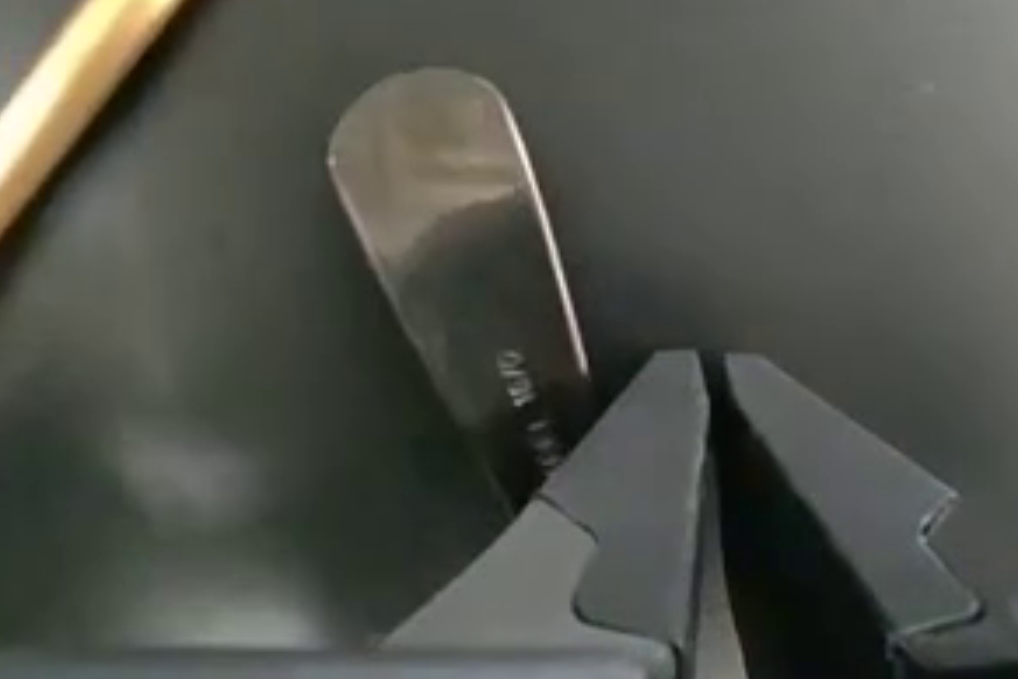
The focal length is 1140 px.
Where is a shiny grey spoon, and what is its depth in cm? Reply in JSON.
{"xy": [442, 246], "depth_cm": 10.8}
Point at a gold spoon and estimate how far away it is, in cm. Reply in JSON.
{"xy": [68, 89], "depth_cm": 10.4}
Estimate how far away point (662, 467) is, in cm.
8.0
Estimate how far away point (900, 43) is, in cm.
11.8
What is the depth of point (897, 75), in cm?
11.8
